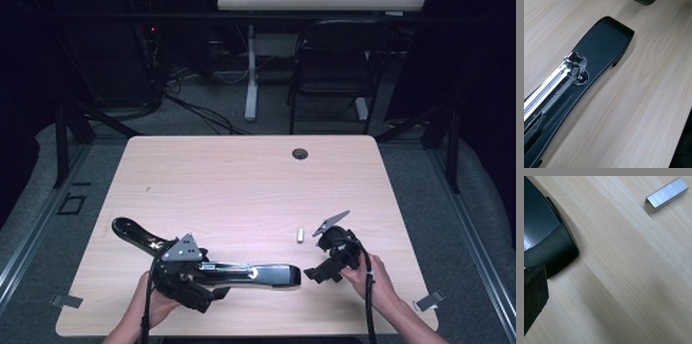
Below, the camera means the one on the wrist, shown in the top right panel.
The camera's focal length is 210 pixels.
### What's the depth to the stapler at <601, 42>?
24.5 centimeters

### Looking at this photo, what's the depth of pixel <652, 64>?
27.0 centimeters

### Is pixel <568, 53> at less than 62 centimeters from the camera?
yes

### distance camera pixel <622, 114>
22.6 centimeters

### I need to know: is pixel <630, 129> over 40 centimeters from the camera?
no

### Could you estimate how far pixel <627, 133> is from the camera?
21.7 centimeters

### How far is the stapler at <601, 42> to pixel <652, 64>?
7.2 centimeters

